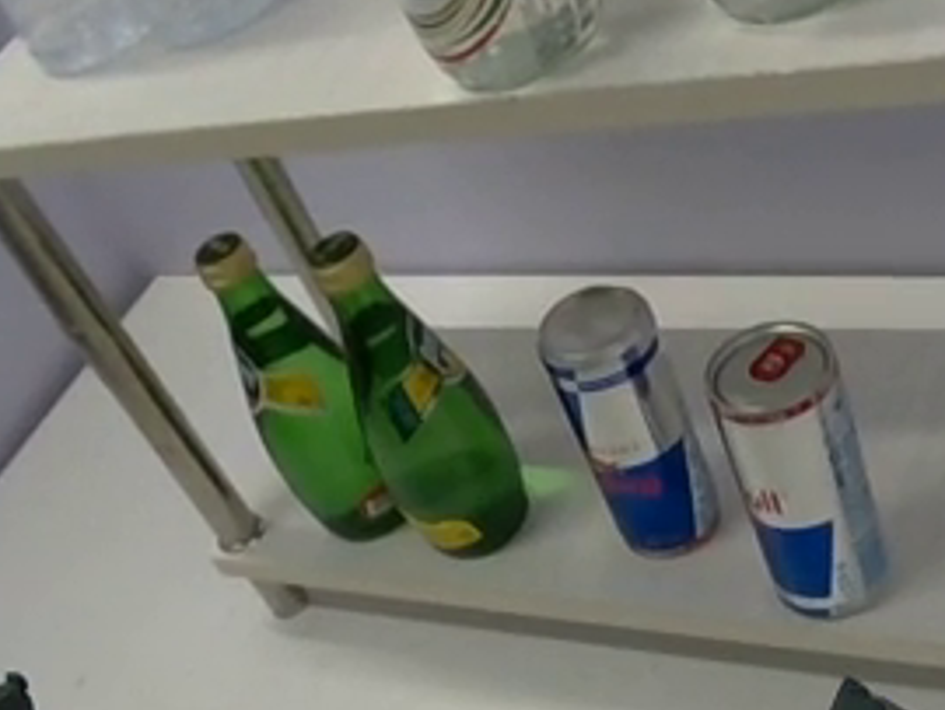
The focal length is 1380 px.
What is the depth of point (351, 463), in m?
0.721
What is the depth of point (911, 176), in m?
0.786
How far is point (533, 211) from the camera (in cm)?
93.7
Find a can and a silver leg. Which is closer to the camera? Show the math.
Can: pixel (775, 379), depth ~ 53.6 cm
Silver leg: pixel (12, 215), depth ~ 63.7 cm
Depths: 53.6 < 63.7
Closer: can
